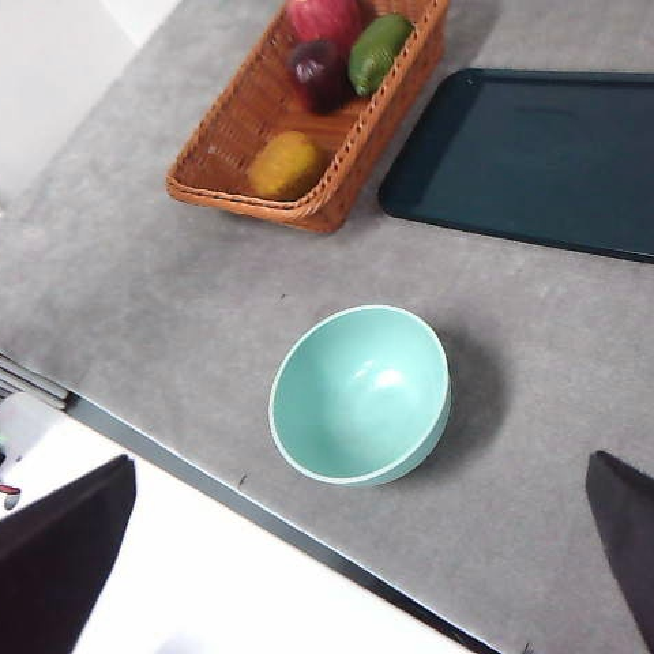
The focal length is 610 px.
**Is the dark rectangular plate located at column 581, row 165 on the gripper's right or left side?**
right

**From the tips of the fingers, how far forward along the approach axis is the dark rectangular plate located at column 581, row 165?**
roughly 0.37 meters

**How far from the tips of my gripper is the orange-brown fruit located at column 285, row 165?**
roughly 0.44 meters

